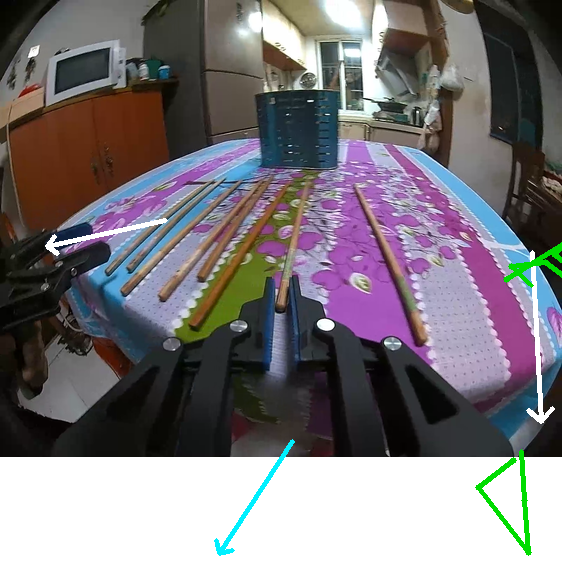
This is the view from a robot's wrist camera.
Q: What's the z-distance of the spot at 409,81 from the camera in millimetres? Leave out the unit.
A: 1529
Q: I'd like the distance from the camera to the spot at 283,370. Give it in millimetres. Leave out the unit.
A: 88
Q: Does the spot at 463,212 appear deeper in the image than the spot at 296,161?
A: Nope
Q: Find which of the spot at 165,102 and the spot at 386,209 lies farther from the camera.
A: spot at 165,102
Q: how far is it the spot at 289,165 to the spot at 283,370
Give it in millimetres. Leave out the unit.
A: 345
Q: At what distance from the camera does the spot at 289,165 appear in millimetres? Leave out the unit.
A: 377
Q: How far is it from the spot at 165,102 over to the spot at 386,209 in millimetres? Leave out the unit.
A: 1310
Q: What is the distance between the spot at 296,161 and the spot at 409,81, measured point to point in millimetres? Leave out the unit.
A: 2269
